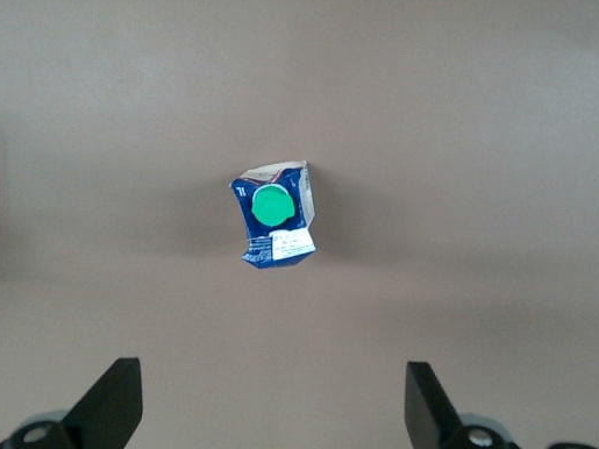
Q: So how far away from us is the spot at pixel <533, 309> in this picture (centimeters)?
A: 57.8 cm, roughly.
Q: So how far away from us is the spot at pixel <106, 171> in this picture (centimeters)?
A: 56.2 cm, roughly.
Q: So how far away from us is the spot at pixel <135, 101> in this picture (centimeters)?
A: 54.5 cm, roughly.
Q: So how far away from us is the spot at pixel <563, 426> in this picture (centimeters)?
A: 60.6 cm, roughly.
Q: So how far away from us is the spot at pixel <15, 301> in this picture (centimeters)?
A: 59.8 cm, roughly.
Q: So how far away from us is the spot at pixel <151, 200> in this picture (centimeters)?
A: 56.7 cm, roughly.
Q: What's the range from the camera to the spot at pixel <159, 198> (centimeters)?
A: Looks like 56.6 cm.
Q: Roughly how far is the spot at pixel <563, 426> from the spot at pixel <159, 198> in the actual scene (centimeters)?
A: I get 61.5 cm.
